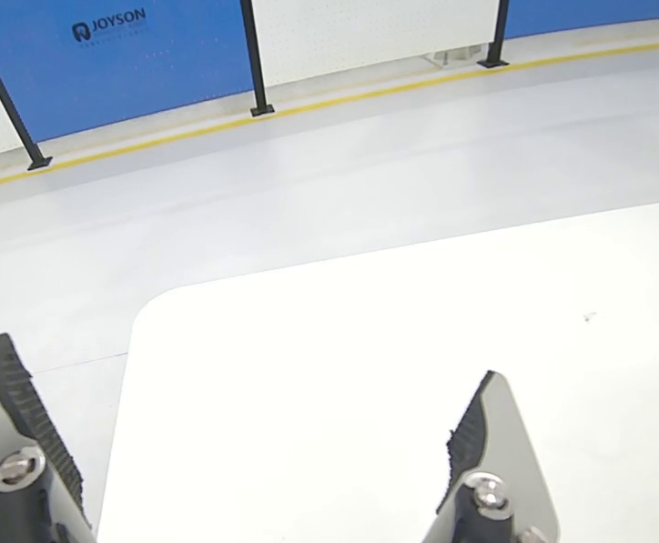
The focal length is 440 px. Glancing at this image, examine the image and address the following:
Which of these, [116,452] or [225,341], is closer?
[116,452]

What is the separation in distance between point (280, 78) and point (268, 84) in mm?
76

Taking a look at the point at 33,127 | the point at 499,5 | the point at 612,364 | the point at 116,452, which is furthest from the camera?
the point at 499,5

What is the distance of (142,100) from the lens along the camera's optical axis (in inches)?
98.86

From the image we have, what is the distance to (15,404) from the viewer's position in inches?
3.34

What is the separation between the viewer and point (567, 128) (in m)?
2.25

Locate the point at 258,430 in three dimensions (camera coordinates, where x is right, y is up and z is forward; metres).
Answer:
(-0.049, -0.113, 0.298)

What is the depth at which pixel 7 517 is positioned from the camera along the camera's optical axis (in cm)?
6.3

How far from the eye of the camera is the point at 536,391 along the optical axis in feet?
1.06

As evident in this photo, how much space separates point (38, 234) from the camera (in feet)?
6.28

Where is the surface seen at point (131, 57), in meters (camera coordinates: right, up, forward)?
(-1.048, 1.144, 2.372)

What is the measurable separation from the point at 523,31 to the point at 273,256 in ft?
7.52

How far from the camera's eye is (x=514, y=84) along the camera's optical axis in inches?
107.95

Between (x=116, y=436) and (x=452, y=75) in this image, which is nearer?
(x=116, y=436)

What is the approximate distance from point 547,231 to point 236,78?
2.45 m

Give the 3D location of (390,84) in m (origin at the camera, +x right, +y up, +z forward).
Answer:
(0.349, 1.101, 2.920)

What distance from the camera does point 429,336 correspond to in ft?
1.21

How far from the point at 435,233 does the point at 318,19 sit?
1514 mm

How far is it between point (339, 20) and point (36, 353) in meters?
2.26

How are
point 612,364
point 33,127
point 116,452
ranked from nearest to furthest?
point 116,452
point 612,364
point 33,127

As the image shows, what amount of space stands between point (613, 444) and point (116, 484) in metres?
0.33

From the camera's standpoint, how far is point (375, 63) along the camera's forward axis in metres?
2.78

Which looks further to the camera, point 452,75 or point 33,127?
point 452,75
